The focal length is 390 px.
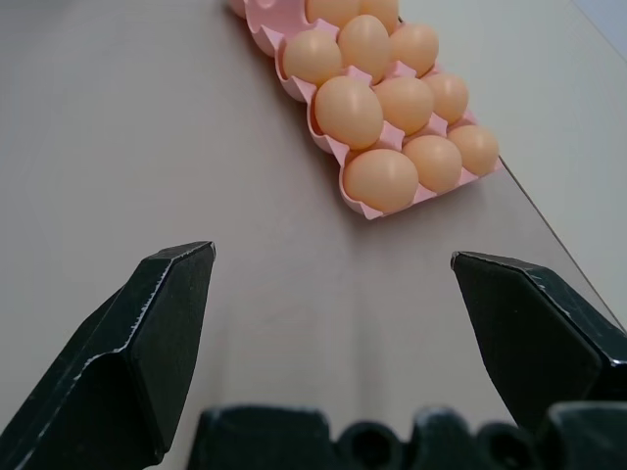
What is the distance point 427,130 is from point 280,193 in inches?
4.36

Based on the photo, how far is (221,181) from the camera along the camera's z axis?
0.226 m

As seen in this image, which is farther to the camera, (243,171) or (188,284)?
(243,171)

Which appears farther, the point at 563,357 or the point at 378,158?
the point at 378,158

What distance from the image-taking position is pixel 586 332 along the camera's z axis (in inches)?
2.39

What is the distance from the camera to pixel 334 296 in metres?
0.216

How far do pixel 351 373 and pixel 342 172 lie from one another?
0.113 m

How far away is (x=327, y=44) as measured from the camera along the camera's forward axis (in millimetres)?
241

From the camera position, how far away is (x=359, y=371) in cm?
19.9

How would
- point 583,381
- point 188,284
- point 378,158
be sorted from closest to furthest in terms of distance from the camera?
point 583,381 < point 188,284 < point 378,158

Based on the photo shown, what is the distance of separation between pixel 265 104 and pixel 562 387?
0.805 ft

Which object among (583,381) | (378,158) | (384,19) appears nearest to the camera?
(583,381)

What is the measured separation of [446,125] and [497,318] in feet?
0.720

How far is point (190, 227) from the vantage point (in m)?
0.205

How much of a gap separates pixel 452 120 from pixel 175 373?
265 mm

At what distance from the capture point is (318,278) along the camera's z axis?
21.8cm

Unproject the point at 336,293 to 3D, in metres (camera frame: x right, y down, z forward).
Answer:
(0.016, 0.033, 0.217)

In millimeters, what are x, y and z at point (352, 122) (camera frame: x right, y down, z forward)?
(26, -66, 227)

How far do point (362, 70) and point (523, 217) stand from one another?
0.560ft

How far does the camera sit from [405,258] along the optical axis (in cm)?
24.6

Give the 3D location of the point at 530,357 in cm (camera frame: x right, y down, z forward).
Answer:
(4.2, 2.3, 7.2)

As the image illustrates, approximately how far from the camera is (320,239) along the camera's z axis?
231mm

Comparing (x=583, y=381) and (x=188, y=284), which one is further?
(x=188, y=284)
